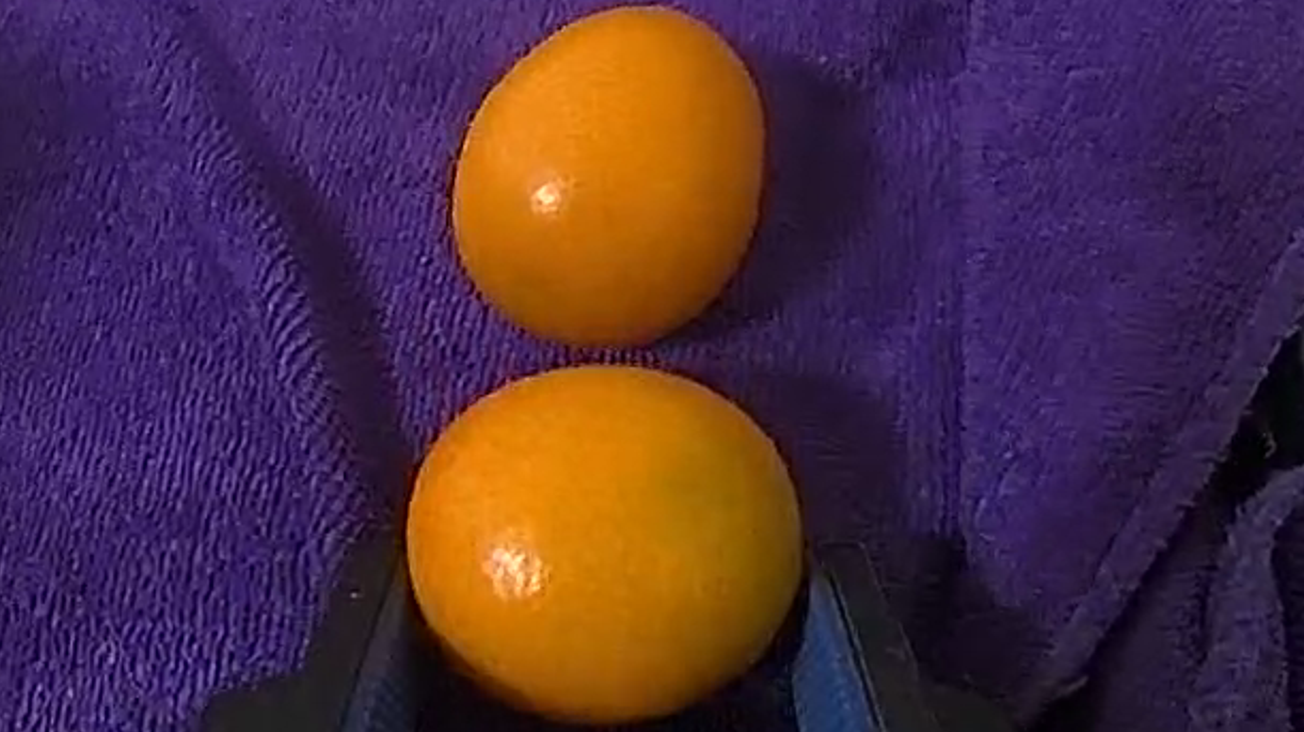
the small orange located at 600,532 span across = 3.3 centimeters
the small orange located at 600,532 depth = 10.1 centimeters
